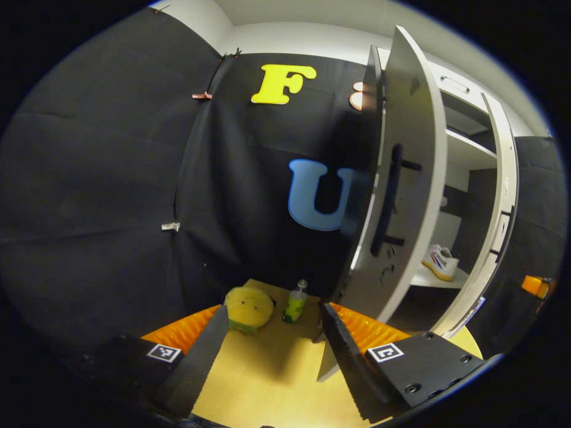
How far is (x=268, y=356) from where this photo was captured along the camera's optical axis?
0.414 m

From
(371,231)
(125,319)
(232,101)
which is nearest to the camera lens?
(371,231)

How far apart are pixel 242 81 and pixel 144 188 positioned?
2.466 feet

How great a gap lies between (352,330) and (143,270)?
2.620 ft

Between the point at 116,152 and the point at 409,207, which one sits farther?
the point at 116,152

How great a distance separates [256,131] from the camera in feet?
2.566

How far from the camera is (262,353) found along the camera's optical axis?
424mm

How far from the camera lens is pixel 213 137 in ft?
2.620

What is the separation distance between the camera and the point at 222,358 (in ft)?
1.225

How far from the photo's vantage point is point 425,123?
0.533ft

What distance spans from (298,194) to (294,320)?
544mm

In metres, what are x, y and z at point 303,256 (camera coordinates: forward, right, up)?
(0.804, 0.077, -0.206)

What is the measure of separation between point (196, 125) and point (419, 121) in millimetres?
886

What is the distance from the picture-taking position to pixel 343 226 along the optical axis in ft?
2.203

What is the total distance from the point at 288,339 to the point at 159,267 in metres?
0.618

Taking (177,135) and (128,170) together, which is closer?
(128,170)

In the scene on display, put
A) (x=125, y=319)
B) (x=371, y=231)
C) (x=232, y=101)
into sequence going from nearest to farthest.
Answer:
(x=371, y=231) → (x=125, y=319) → (x=232, y=101)

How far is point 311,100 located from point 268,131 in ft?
0.857

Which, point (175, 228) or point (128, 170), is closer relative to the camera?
point (128, 170)

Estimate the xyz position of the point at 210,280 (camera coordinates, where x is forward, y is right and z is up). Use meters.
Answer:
(0.886, -0.377, -0.386)

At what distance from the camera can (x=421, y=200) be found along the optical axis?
0.171m

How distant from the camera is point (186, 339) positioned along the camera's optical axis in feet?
0.260

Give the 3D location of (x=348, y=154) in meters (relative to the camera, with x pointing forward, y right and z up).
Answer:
(0.725, 0.254, 0.271)
